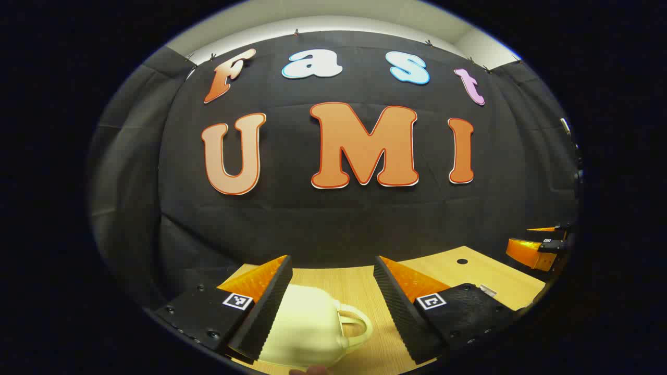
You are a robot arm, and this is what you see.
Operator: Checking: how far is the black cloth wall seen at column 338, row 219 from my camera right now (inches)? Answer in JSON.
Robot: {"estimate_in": 24.4}
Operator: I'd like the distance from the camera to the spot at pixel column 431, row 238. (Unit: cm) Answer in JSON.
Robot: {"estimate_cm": 61.5}
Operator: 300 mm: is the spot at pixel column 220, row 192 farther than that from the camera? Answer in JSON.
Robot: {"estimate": true}
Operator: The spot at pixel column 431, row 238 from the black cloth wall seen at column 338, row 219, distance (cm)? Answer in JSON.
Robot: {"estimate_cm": 42.8}
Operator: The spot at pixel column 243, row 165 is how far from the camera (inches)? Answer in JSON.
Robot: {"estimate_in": 22.7}
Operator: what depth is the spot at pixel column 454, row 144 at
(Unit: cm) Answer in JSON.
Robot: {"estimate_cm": 58.7}
